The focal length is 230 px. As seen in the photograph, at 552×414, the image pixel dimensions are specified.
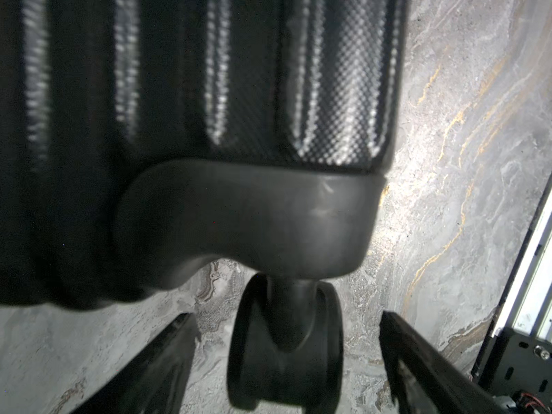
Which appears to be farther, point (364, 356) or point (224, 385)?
point (224, 385)

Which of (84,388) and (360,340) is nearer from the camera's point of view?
(360,340)

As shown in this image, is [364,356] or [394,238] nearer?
[394,238]

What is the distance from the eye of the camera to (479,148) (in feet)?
0.787

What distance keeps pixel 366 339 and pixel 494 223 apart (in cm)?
19.5

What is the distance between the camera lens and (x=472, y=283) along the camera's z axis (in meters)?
0.259

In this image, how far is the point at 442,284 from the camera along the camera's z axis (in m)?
0.262

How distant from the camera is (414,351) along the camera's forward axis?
0.235 feet

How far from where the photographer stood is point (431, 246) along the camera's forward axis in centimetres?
25.8

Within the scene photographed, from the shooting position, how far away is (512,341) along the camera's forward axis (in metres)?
0.252

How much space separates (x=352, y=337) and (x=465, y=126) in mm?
263

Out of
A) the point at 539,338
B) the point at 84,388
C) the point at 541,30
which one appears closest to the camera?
the point at 541,30

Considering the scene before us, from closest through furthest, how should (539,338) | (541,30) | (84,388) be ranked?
(541,30) → (539,338) → (84,388)

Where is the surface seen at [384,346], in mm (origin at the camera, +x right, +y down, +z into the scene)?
(44, 52, 91)

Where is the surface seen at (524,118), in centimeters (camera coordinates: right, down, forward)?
(27.2, -9.0, 23.1)

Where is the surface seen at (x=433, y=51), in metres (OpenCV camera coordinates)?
(0.170, -0.157, 0.233)

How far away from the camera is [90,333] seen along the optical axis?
31.5 cm

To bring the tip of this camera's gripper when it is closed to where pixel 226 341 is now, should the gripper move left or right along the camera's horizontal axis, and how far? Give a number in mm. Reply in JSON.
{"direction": "left", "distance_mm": 67}

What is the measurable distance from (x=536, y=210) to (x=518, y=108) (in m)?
0.109

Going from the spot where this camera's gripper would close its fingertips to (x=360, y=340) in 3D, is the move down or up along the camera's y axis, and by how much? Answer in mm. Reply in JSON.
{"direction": "down", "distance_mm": 105}

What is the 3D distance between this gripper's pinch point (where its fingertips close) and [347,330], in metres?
0.222

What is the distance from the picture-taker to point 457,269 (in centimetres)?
25.8

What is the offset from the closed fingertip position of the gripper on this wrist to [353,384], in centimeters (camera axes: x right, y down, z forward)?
(9.0, 15.9, 19.2)

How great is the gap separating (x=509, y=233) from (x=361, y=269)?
6.80 inches

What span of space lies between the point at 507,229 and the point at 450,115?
0.460 feet

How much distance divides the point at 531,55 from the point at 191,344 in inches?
15.25

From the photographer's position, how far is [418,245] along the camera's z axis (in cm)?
26.0
